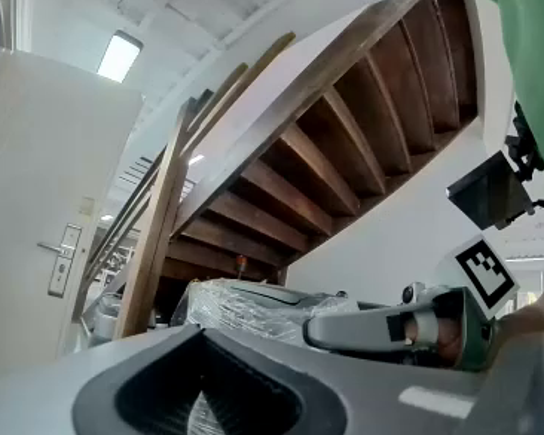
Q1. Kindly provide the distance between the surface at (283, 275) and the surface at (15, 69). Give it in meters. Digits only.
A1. 2.51

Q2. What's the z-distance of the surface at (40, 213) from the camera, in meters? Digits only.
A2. 0.61

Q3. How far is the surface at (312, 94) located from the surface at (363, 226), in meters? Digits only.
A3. 1.24

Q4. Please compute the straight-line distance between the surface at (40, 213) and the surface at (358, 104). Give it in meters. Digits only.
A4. 1.67

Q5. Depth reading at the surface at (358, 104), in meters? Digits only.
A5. 1.21

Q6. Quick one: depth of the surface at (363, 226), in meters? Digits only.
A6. 1.87

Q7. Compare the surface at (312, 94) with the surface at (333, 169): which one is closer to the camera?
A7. surface at (312, 94)

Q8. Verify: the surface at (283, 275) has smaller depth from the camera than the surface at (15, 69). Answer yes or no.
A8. no

